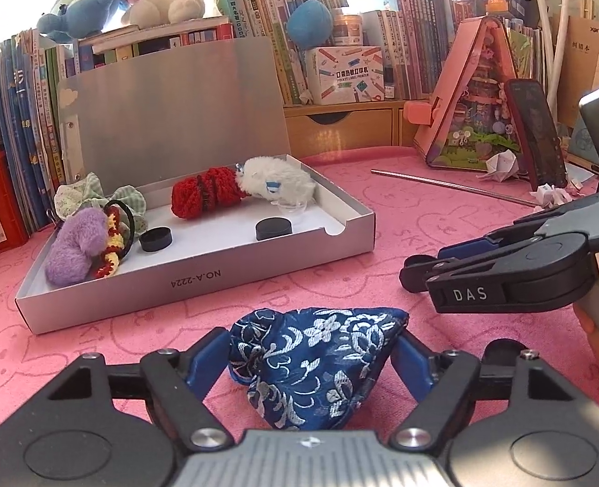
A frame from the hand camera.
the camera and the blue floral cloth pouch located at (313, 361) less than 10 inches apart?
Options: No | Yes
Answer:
Yes
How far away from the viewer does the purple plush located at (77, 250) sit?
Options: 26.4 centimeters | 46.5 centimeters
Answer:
26.4 centimeters
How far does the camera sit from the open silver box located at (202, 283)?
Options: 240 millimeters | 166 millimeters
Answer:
240 millimeters
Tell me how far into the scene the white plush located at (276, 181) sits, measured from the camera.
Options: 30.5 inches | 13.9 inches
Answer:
13.9 inches
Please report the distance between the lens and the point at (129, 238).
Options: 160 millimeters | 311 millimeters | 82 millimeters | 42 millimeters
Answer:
311 millimeters
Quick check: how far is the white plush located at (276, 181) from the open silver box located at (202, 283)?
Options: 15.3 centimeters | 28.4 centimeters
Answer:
15.3 centimeters
